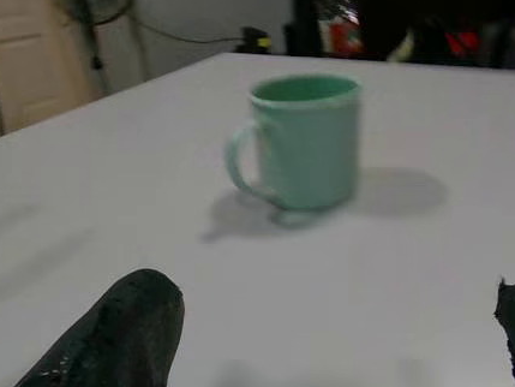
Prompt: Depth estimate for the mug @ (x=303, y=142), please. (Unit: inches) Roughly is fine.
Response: Around 12 inches.

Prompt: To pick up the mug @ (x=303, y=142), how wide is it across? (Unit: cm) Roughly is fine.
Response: Around 9 centimeters.

